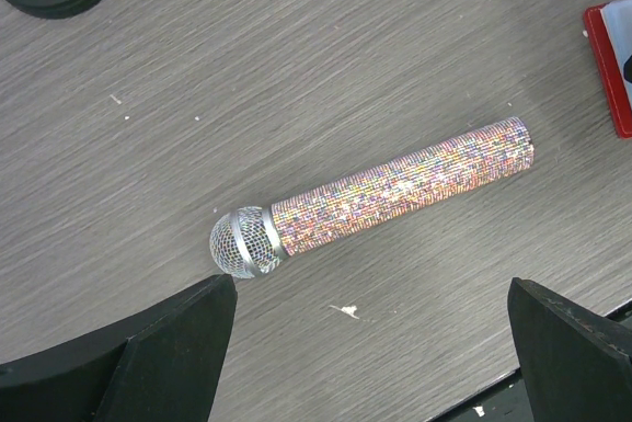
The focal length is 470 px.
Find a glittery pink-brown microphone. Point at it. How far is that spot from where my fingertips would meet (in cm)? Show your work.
Where the fingertips would meet: at (368, 286), depth ≈ 14.9 cm
Glittery pink-brown microphone: at (257, 235), depth ≈ 31.2 cm
Forward = object depth − fingertip depth = 31.2 − 14.9 = 16.3 cm
Right of the fingertips ≈ -7.6 cm
Down from the fingertips ≈ -1.4 cm
Total distance = √(forward² + right² + down²) = √(16.3² + (-7.6)² + (-1.4)²) = 18.0 cm
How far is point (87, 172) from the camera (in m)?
0.366
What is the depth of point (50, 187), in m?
0.366
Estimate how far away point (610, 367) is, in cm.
8.5
